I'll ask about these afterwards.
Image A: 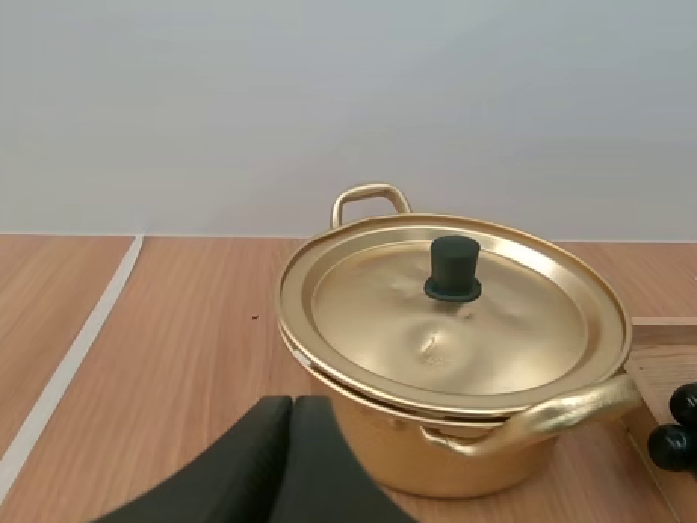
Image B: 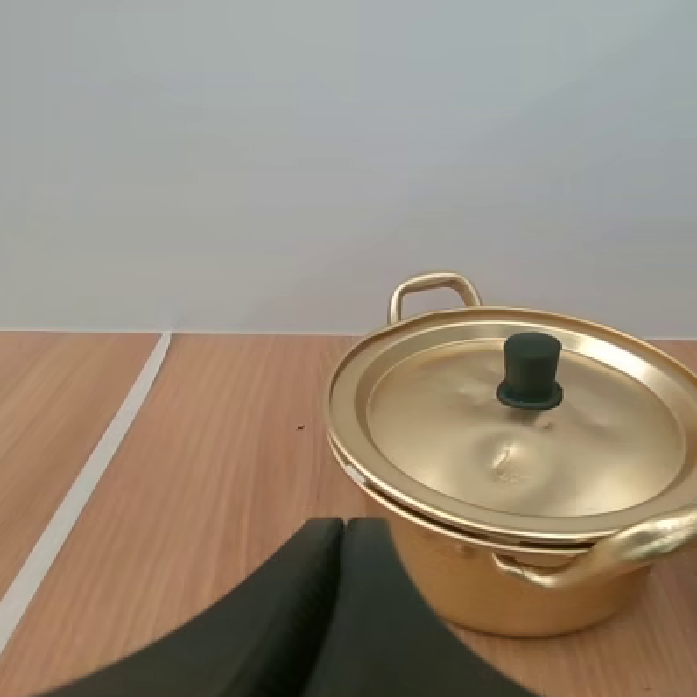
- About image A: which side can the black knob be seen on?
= right
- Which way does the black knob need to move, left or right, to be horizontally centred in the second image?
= left
